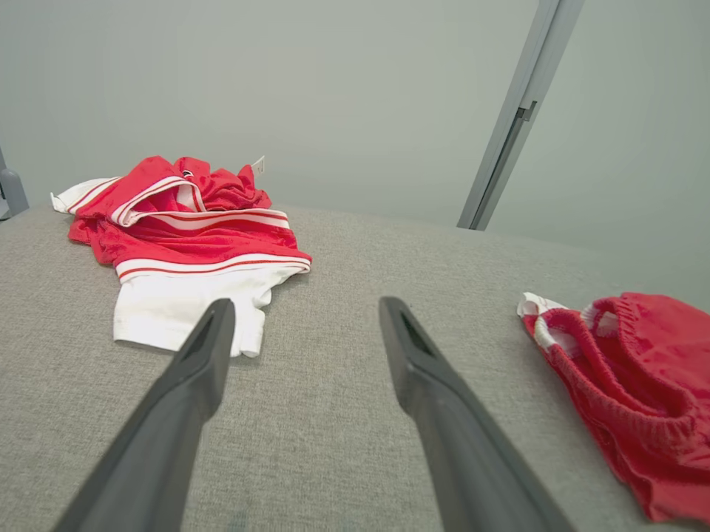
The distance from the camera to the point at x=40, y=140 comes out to 26 inches.
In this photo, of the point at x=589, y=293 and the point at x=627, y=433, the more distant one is the point at x=589, y=293.
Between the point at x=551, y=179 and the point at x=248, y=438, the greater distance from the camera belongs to the point at x=551, y=179.
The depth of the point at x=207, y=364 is 3 inches.
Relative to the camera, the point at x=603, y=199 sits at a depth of 31 inches.
